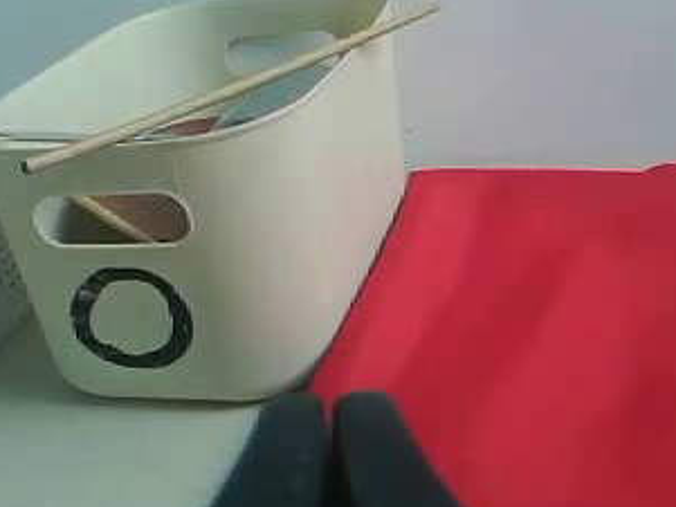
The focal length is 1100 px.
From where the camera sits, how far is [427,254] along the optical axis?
0.62 m

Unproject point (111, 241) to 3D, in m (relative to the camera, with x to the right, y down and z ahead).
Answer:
(-0.112, -0.006, 0.546)

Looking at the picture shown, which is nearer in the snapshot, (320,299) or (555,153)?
(320,299)

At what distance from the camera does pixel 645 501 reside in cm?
42.6

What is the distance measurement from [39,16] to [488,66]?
11.41 inches

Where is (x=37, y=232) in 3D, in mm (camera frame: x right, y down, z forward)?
(-141, -10, 515)

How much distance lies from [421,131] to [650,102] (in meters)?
0.14

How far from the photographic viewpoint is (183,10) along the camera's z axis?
0.67 m

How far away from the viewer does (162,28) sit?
66.9cm

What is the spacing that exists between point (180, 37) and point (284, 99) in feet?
0.40

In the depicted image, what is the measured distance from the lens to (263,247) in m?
0.51

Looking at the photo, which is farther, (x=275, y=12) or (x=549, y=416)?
(x=275, y=12)

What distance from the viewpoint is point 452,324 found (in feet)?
1.83

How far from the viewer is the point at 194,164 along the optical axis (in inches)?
18.58

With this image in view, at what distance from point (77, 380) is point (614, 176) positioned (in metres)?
0.34

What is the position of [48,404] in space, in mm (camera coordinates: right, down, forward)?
(-148, 77, 569)

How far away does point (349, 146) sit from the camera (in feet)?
1.83

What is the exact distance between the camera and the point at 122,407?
0.56 m

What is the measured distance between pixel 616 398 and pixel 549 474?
0.197ft

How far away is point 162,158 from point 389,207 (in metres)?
0.20

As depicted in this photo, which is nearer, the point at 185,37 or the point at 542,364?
the point at 542,364
